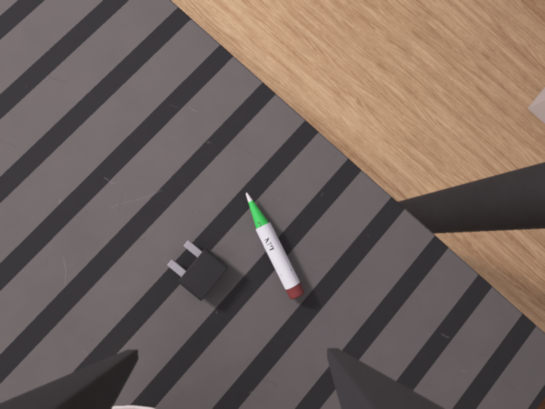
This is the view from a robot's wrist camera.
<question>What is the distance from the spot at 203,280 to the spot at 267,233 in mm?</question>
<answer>approx. 70 millimetres</answer>
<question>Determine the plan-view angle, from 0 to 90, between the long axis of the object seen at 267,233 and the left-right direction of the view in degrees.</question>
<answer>approx. 63 deg</answer>
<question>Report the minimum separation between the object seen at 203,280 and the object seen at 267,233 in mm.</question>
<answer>approx. 36 millimetres</answer>
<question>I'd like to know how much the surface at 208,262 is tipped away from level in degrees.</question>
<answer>approx. 0 deg</answer>
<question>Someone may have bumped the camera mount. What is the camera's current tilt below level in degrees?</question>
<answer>approx. 83 deg</answer>
